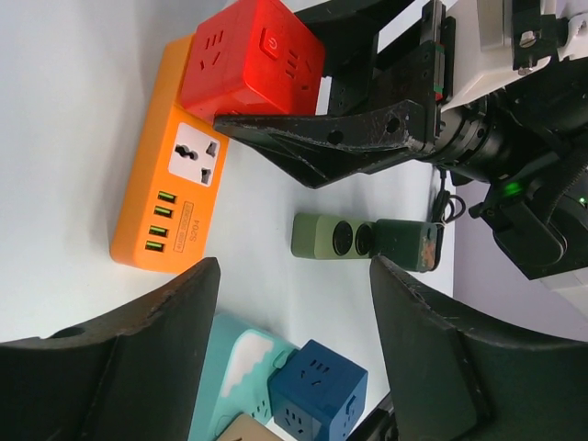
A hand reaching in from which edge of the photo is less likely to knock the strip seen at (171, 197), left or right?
right
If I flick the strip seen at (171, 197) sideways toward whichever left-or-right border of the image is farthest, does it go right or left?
right
